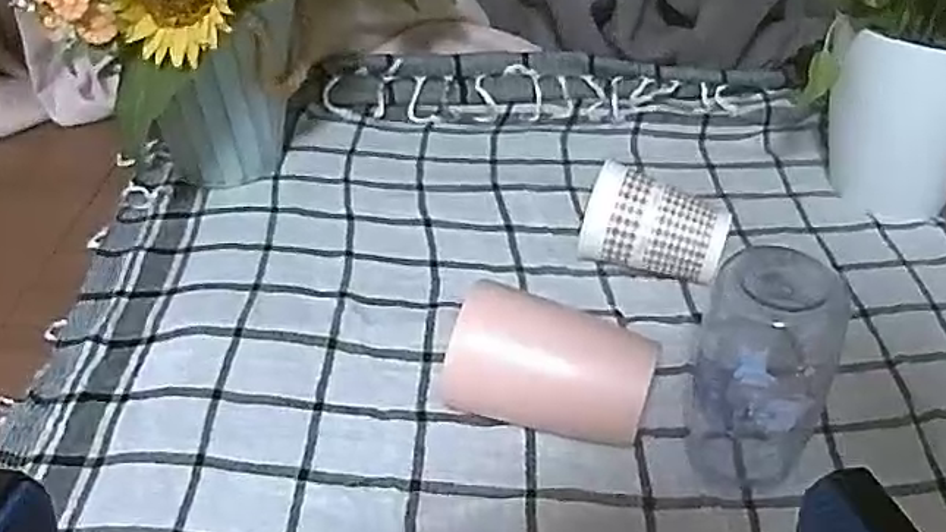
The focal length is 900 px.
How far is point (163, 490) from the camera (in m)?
0.452
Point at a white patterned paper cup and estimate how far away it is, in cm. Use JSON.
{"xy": [637, 222], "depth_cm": 58.0}
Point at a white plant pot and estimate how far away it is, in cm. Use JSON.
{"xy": [905, 109], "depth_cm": 60.3}
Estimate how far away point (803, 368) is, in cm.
37.7
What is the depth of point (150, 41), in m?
0.585
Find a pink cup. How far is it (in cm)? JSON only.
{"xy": [522, 361], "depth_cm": 45.9}
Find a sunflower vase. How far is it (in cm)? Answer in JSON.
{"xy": [220, 129], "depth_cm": 70.2}
